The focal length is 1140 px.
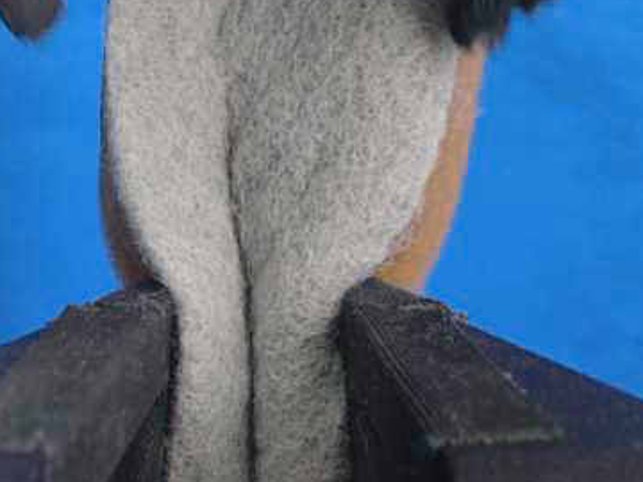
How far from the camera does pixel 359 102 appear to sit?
131 mm

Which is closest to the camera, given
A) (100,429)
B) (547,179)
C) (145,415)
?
(100,429)

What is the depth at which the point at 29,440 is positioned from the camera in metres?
0.09

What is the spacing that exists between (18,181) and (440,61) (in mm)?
180

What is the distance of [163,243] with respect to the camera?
131 millimetres

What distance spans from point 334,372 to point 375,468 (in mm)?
15

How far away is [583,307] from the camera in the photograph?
0.922ft

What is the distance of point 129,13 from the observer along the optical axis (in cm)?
13.2

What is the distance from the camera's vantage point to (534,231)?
0.28 meters

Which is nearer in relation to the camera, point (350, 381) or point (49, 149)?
point (350, 381)

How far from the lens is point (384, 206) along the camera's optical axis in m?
0.13

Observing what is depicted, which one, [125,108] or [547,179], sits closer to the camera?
[125,108]

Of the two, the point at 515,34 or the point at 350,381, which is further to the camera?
the point at 515,34

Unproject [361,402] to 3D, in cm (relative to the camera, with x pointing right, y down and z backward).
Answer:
(0.5, 1.9, -13.2)

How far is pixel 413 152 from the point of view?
5.18 inches

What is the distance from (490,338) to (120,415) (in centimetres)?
4.2

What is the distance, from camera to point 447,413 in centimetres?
9.8

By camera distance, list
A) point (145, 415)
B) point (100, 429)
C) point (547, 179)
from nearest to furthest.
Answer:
point (100, 429), point (145, 415), point (547, 179)

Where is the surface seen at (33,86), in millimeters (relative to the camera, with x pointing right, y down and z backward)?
(-74, -40, -290)

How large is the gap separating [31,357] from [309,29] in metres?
0.05

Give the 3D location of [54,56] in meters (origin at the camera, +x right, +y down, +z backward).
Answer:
(-0.069, -0.048, -0.291)

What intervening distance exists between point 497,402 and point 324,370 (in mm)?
38
